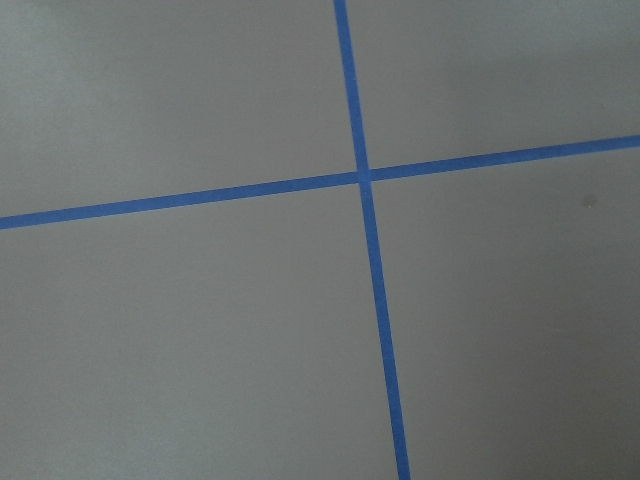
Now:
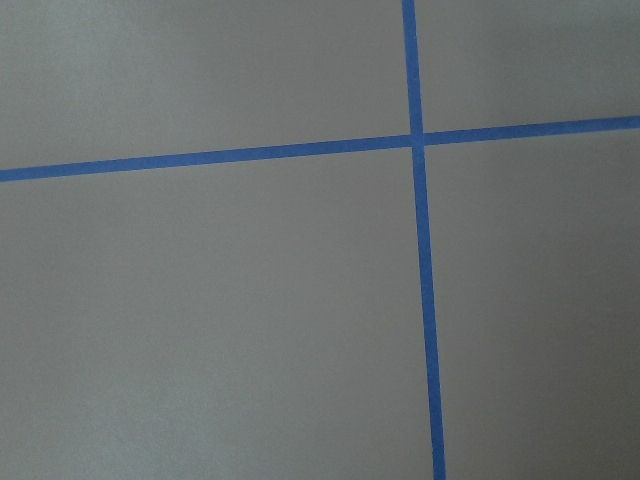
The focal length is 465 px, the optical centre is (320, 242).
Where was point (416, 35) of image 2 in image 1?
[356, 76]
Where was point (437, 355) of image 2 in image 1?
[396, 385]
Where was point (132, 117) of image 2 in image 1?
[80, 166]
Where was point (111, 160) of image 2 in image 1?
[60, 210]
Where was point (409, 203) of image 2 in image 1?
[359, 237]
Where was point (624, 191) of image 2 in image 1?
[561, 215]
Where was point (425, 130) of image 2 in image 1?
[370, 166]
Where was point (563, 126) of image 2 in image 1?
[500, 156]
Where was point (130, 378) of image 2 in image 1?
[88, 431]
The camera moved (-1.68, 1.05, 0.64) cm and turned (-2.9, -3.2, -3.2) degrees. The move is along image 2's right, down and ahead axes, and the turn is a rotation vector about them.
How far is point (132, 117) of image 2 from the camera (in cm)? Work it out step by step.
Same point in image 1: (80, 166)
Lens distortion: small
With the camera's turn undone = (80, 166) rotated by (2.9, 3.2, 3.2) degrees = (115, 132)
Shift in x = 115 - 132 = -17 px
Pixels from centre = 115 - 320 = -205 px
Depth = (focal length * move right - pixels from centre * move ahead) / shift = (465 * (-1.68) - (-205) * 0.64) / (-17) = (-781.2 - (-131.2)) / (-17) = -650 / (-17) = 38.2 cm
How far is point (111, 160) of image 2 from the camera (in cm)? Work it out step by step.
Same point in image 1: (60, 210)
Lens distortion: small
With the camera's turn undone = (60, 210) rotated by (2.9, 3.2, 3.2) degrees = (95, 174)
Shift in x = 95 - 111 = -16 px
Pixels from centre = 95 - 320 = -225 px
Depth = (focal length * move right - pixels from centre * move ahead) / shift = (465 * (-1.68) - (-225) * 0.64) / (-16) = (-781.2 - (-144)) / (-16) = -637.2 / (-16) = 39.8 cm
